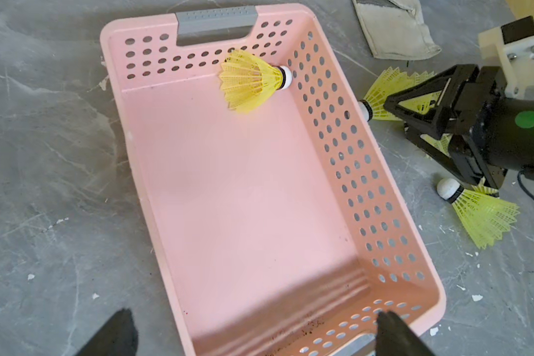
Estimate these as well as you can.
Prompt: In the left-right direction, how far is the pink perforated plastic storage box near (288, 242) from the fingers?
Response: 3.9 cm right.

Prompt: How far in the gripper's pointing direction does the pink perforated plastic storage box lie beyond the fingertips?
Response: 19.1 cm more.

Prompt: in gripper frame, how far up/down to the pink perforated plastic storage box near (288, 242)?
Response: It's 14.6 cm down in the gripper's frame.

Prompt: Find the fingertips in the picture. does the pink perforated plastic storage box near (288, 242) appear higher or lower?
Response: The pink perforated plastic storage box near (288, 242) is higher in the picture.

